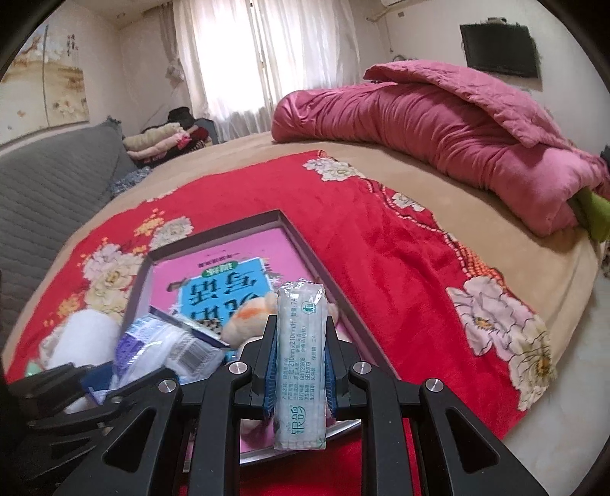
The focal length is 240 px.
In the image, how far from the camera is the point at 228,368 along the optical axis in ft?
0.252

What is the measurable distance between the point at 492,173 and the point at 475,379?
1.264ft

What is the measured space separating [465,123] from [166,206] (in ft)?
2.522

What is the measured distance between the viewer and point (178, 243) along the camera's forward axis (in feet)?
1.064

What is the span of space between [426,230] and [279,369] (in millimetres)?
295

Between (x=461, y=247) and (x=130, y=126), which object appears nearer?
(x=461, y=247)

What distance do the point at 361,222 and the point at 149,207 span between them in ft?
2.001

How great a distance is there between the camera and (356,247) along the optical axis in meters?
0.284

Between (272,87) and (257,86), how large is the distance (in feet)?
0.609

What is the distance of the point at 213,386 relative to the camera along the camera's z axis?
0.067m

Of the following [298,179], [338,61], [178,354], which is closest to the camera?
[178,354]

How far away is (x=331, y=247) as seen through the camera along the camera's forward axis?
293 millimetres

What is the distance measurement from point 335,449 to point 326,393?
7.1cm

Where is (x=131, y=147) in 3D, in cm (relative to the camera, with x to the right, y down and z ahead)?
(-137.9, -92.4, 138.1)

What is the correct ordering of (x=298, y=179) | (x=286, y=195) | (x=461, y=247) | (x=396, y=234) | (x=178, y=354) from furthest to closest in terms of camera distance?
(x=298, y=179), (x=286, y=195), (x=396, y=234), (x=461, y=247), (x=178, y=354)

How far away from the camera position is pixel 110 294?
0.978ft

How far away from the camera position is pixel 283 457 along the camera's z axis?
110 millimetres

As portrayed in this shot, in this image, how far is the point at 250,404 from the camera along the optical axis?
0.065 meters

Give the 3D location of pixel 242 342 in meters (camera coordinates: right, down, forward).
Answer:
(-0.041, 0.056, 0.154)

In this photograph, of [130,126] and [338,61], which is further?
[338,61]

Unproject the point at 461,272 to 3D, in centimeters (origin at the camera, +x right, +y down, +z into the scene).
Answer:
(18.5, 1.3, 22.6)

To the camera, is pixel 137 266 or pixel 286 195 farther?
pixel 286 195

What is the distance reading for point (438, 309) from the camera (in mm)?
189
